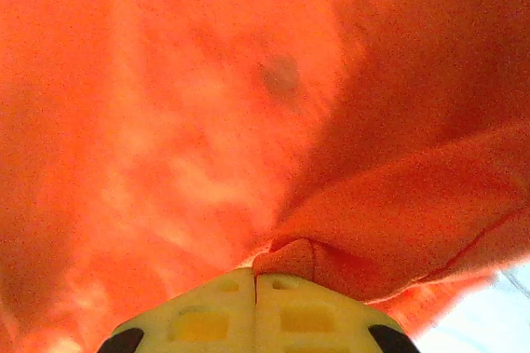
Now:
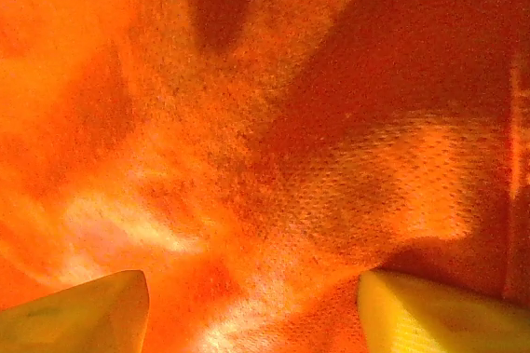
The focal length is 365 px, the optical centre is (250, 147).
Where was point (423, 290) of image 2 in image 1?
on the gripper
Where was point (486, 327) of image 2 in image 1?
on the gripper
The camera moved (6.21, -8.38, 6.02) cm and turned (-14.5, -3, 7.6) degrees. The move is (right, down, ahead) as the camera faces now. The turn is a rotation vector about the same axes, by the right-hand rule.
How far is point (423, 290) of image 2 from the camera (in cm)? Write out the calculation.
In image 1: it moves with the camera, so can't triangulate
Depth ≈ 7.5 cm
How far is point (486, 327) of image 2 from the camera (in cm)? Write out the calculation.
In image 1: it moves with the camera, so can't triangulate
Depth ≈ 6.3 cm
